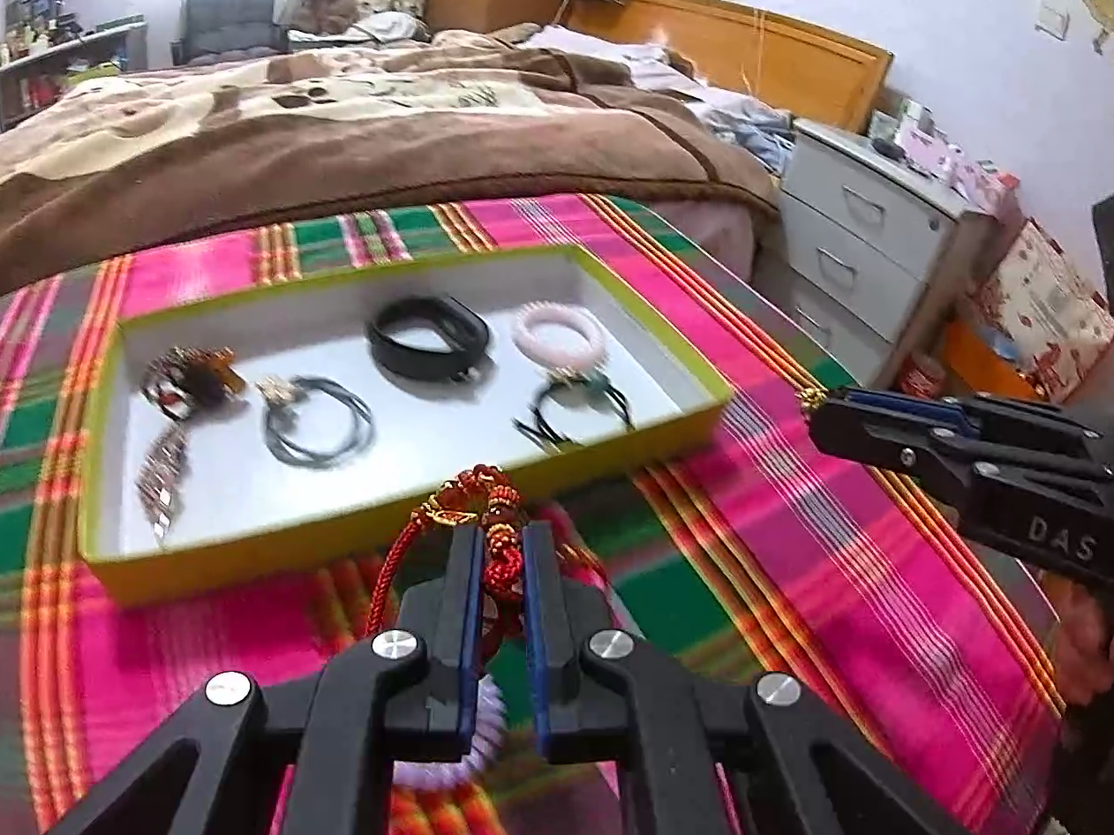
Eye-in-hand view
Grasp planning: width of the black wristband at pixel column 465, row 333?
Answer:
6.2cm
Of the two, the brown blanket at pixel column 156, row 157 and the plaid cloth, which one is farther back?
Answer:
the brown blanket
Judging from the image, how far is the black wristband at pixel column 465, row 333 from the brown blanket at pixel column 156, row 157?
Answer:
64.8cm
